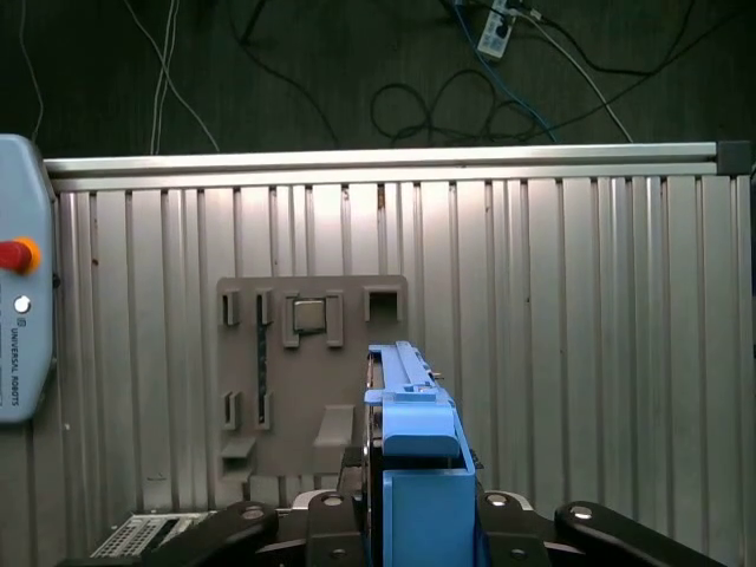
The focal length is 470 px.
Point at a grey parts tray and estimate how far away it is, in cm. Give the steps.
Position in the image: (295, 336)
Edge pixels: (312, 278), (314, 473)
Span in pixels = sqrt((314 - 312)^2 + (473 - 278)^2) = 195 px
Actual span: about 21.5 cm
Depth = focal length * actual span / span in pixels = 470 * 21.5 / 195 = 51.8 cm
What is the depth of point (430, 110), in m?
1.358
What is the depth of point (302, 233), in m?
0.520
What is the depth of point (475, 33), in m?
1.340
